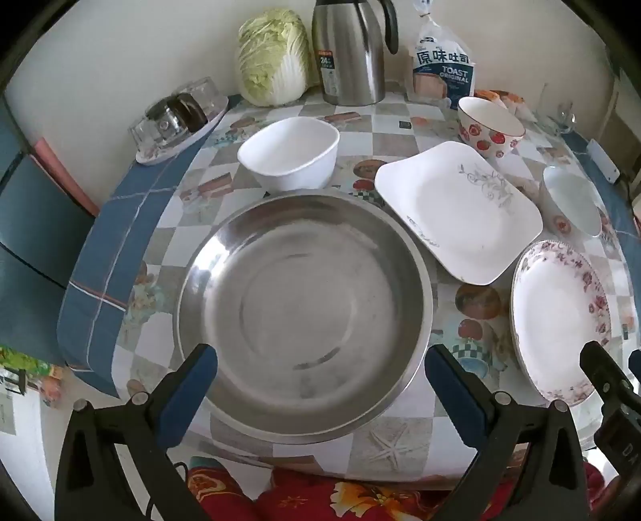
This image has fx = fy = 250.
* **lens-to-pixel (484, 455) distance:** 4 centimetres
* **pixel (450, 127) compared to pixel (162, 323), nearer:** pixel (162, 323)
* **pixel (301, 211) z-depth:** 25 centimetres
